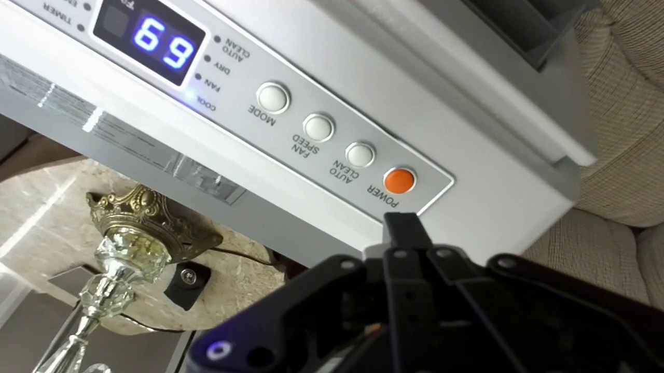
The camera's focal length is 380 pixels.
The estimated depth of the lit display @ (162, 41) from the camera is seventeen centimetres.
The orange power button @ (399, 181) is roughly two centimetres across.
